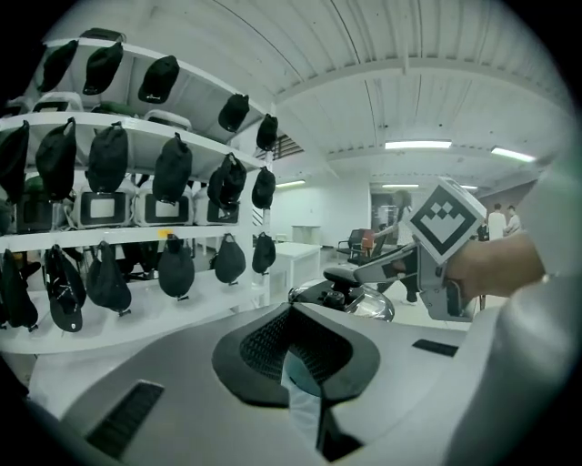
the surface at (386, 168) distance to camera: 132.9 in.
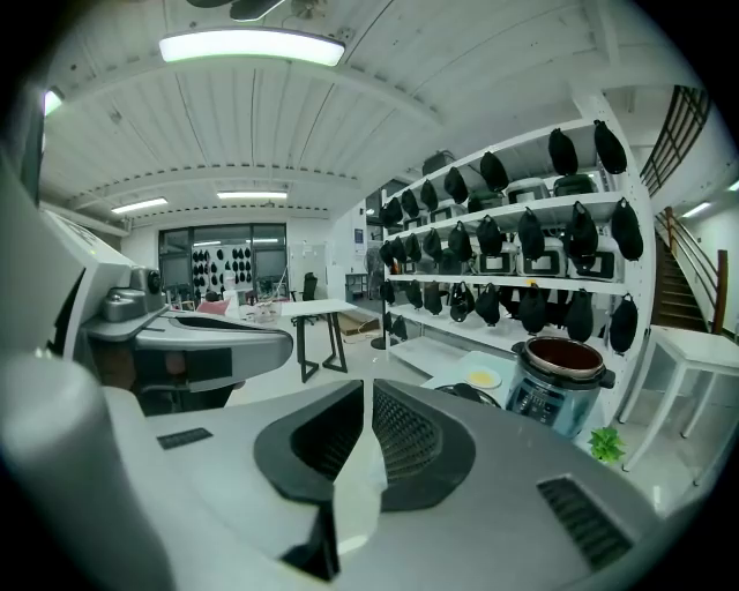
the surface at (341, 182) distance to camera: 113.2 in.
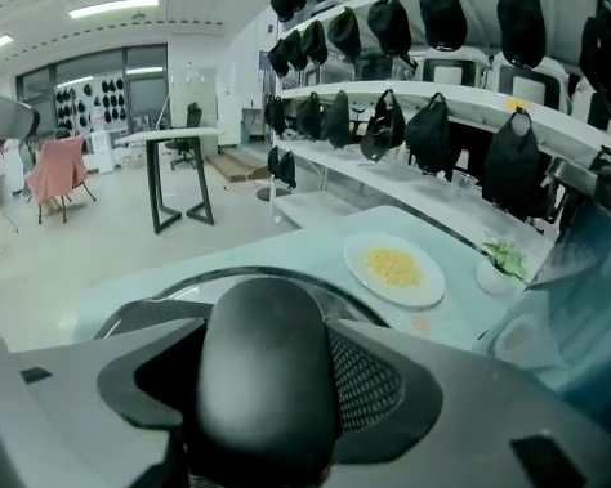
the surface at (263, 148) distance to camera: 140.2 in.
